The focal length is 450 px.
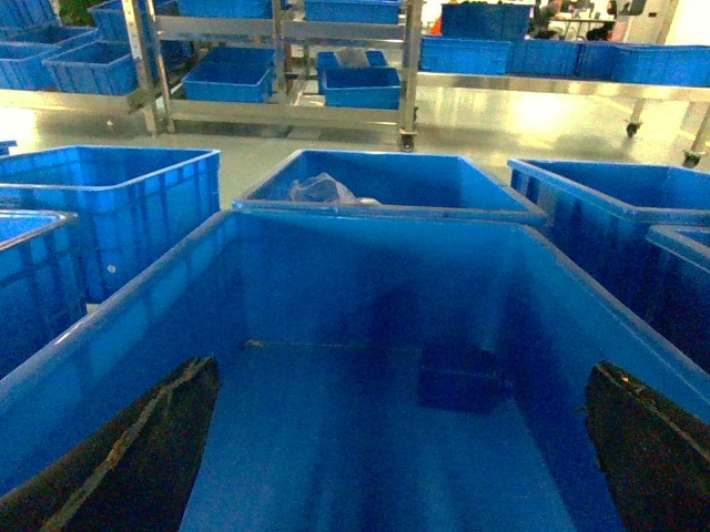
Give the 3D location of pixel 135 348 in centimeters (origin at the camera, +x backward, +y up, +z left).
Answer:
(-27.6, -4.5, 14.2)

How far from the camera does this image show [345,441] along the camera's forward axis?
38.8 cm

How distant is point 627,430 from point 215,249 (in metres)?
0.380

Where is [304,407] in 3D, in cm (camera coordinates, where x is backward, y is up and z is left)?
(-42.4, -12.5, 5.7)

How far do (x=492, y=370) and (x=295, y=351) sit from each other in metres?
0.214

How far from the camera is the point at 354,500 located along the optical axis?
33.8cm

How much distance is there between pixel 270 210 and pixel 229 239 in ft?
0.175

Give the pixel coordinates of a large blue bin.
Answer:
[366,227]

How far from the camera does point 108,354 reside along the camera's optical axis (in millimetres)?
246

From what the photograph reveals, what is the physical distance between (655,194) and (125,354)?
1023 millimetres

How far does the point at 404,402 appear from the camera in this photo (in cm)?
43.2

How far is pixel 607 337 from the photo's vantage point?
0.937 feet

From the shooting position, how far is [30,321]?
0.383 metres

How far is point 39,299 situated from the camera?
39.1 cm

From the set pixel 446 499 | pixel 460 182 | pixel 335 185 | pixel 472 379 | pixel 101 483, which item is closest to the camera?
pixel 101 483

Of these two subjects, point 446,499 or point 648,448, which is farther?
point 446,499

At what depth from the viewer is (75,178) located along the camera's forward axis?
2.989 ft
